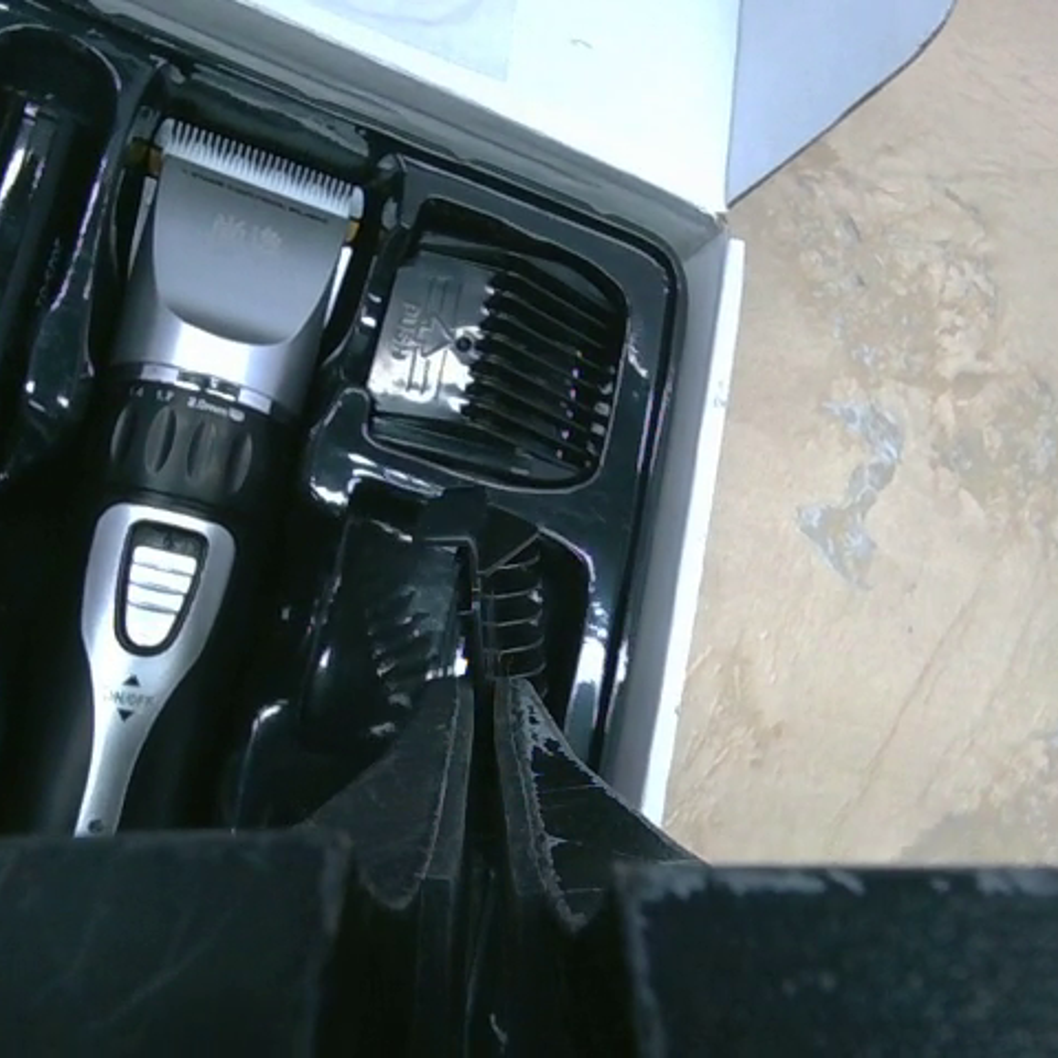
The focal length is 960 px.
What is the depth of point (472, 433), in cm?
20.1
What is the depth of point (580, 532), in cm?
20.4
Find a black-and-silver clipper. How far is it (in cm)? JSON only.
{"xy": [206, 373], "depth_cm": 18.0}
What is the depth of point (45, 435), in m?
0.17
